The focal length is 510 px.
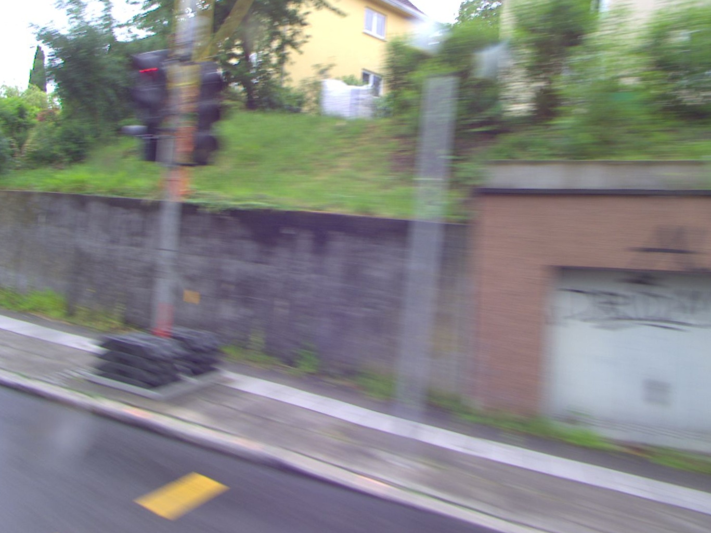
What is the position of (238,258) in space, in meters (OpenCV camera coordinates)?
(-1.56, -0.10, 6.86)

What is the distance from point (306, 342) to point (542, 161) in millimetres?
3956

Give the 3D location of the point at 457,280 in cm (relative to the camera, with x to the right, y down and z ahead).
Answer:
(116, 15, 581)

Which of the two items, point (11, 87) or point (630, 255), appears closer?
point (630, 255)

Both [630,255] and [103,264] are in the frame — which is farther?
[103,264]

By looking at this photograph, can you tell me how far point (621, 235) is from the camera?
5.23 meters

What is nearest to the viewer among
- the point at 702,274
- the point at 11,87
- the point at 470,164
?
the point at 702,274

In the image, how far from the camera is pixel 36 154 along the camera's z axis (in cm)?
1195

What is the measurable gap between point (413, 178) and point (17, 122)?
35.7ft

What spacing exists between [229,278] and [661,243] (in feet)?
16.6

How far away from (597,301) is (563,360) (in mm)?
717

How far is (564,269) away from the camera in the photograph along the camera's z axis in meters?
5.66

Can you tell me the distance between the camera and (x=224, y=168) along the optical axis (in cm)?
880

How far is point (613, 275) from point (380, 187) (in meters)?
3.39

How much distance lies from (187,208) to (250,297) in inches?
63.7

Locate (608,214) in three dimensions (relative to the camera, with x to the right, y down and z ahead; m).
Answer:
(2.59, -0.51, 5.25)

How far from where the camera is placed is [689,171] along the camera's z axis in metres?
5.48

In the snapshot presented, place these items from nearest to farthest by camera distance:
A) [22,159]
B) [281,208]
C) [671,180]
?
[671,180], [281,208], [22,159]

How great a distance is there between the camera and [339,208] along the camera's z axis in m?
6.86

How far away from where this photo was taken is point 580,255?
5335 millimetres

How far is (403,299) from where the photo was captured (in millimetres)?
6008

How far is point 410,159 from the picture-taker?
8.32 metres
